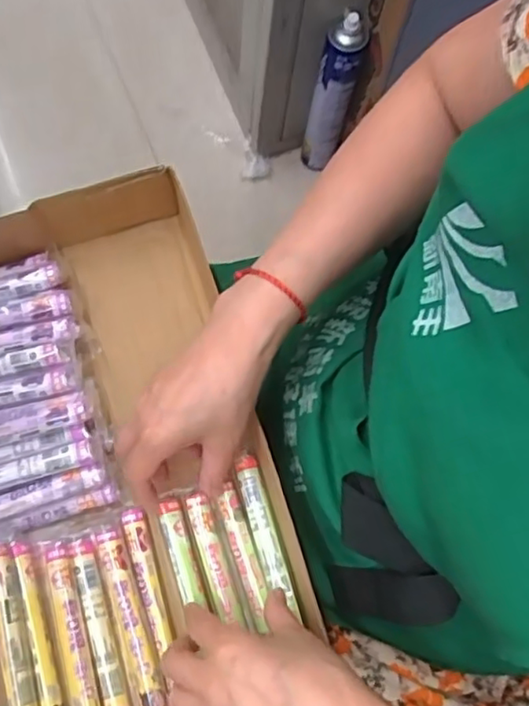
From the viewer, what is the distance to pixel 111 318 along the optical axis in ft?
1.674

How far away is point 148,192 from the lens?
503mm

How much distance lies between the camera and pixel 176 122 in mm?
1471

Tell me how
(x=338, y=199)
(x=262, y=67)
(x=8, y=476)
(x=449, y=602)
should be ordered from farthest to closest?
1. (x=262, y=67)
2. (x=8, y=476)
3. (x=338, y=199)
4. (x=449, y=602)

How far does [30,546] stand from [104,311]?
195 mm

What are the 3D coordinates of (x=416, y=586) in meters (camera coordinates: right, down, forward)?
(0.088, 0.136, 0.361)

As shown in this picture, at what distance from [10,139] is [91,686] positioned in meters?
1.308

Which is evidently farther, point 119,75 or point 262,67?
point 119,75

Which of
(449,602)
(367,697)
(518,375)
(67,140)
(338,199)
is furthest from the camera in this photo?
(67,140)

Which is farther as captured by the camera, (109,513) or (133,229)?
(133,229)

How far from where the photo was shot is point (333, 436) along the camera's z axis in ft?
1.316

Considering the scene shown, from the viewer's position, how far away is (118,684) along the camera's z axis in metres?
0.397

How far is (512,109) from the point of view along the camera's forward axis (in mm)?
277

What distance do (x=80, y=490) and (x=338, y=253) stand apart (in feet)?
0.810

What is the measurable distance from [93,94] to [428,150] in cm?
127.5

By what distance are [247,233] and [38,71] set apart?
629 millimetres

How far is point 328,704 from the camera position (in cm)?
30.5

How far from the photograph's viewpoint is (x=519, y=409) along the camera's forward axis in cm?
24.4

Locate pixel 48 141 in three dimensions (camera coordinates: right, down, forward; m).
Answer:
(-0.494, -0.474, 1.436)

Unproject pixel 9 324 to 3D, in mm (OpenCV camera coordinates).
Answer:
(-202, -22, 483)

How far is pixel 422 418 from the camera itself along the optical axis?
0.292 m

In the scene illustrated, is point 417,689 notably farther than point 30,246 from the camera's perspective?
No

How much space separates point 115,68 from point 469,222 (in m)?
1.450
